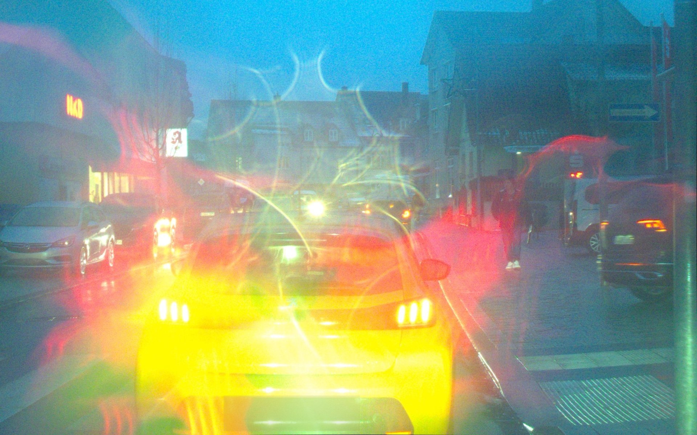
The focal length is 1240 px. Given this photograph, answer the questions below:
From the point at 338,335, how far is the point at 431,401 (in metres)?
0.56

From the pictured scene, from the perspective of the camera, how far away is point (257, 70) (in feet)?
19.9

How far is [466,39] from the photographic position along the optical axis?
75239mm

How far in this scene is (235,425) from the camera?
602cm

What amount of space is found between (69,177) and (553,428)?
31.6 meters

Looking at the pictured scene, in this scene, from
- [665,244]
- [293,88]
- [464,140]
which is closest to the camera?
[293,88]

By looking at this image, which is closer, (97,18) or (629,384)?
(629,384)

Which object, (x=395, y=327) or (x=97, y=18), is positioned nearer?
(x=395, y=327)

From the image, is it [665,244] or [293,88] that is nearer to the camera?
[293,88]

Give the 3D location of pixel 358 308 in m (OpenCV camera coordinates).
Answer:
(0.06, 0.47, 6.08)

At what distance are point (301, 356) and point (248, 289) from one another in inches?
16.8

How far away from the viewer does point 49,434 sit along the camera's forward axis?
7970 millimetres

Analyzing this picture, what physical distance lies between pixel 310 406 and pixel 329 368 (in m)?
0.21

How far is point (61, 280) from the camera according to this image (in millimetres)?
23653

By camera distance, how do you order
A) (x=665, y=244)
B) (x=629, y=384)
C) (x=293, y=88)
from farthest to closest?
(x=665, y=244) > (x=629, y=384) > (x=293, y=88)

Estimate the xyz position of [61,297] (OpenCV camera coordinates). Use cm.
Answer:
(-543, 161, 2376)

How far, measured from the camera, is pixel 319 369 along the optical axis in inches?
238

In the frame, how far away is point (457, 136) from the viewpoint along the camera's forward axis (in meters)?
67.7

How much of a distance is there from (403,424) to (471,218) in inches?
2073

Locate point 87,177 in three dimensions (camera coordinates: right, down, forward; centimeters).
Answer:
(-842, -115, 4053)

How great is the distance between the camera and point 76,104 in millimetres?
37899

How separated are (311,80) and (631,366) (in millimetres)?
5561

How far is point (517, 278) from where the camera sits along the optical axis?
862 inches
